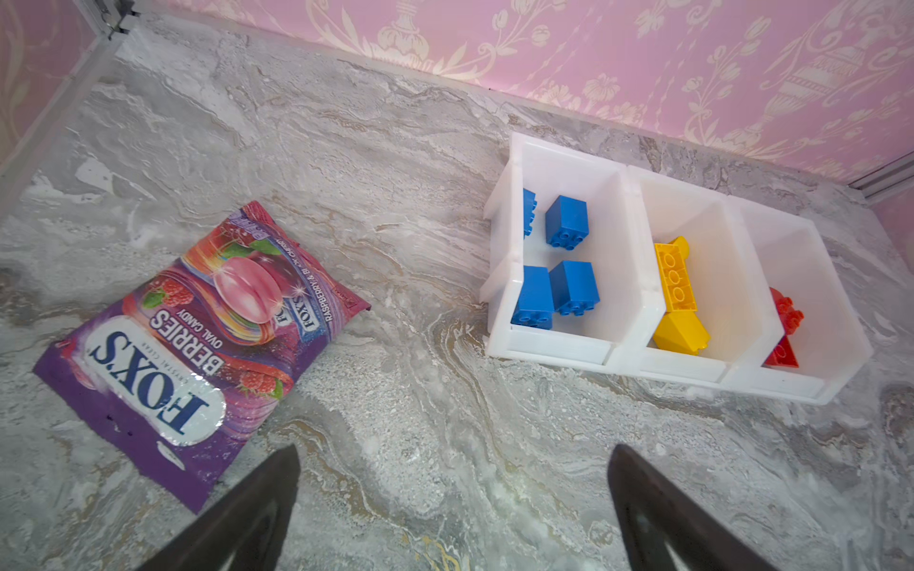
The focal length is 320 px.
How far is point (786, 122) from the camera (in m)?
0.504
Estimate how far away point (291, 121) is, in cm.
33.1
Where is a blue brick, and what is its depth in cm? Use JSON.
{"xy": [566, 215], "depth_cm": 32.9}
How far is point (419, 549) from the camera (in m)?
0.220
